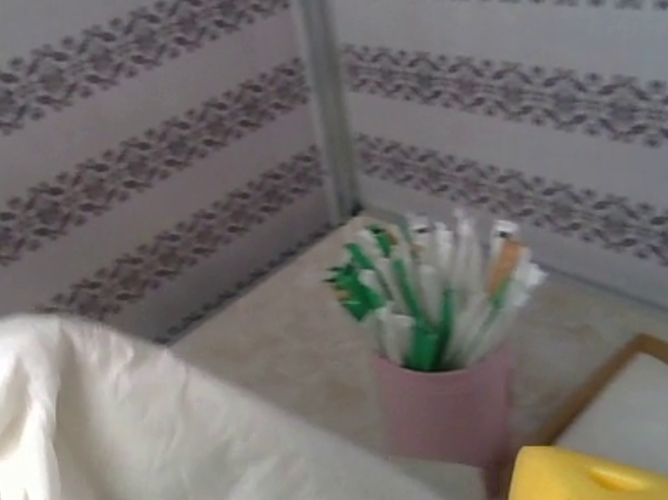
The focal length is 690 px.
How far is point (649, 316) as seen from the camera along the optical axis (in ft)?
2.487

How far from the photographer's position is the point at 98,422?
15.0 centimetres

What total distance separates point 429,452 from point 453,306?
0.139 metres

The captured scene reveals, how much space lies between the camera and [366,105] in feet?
3.095

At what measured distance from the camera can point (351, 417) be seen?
69.4 centimetres

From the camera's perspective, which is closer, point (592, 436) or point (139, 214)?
point (592, 436)

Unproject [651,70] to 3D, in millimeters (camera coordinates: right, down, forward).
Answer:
(290, -166, 659)

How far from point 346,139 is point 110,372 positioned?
87.0cm

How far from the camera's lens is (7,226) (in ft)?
2.295

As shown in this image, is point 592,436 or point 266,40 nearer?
point 592,436

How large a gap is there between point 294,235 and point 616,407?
0.528 meters

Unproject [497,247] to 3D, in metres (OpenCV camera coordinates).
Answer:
(0.119, -0.002, 0.524)

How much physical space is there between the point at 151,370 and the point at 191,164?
2.357ft

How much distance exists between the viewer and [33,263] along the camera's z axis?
0.734m

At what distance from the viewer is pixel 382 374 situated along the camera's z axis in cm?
54.0

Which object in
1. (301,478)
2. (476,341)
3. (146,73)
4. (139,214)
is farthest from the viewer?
(139,214)

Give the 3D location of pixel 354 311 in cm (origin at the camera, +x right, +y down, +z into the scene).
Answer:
(1.4, 4.4, 50.0)

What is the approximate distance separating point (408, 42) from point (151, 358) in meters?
0.746

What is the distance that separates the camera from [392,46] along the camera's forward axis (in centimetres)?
85.6

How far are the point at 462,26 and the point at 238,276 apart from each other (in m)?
0.445

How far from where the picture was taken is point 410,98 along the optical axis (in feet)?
2.903

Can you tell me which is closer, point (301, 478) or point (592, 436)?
point (301, 478)

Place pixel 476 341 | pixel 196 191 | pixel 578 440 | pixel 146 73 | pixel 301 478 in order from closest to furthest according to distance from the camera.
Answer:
pixel 301 478, pixel 476 341, pixel 578 440, pixel 146 73, pixel 196 191
